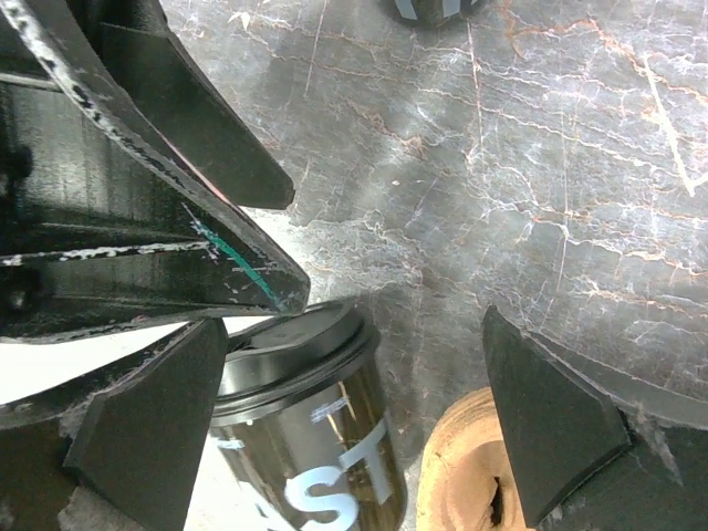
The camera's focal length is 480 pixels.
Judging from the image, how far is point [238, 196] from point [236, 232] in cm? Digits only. 8.4
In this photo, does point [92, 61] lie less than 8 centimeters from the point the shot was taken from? Nope.
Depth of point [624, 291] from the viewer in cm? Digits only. 22.5
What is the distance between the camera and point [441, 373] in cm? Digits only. 24.4
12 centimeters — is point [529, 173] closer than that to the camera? Nope.
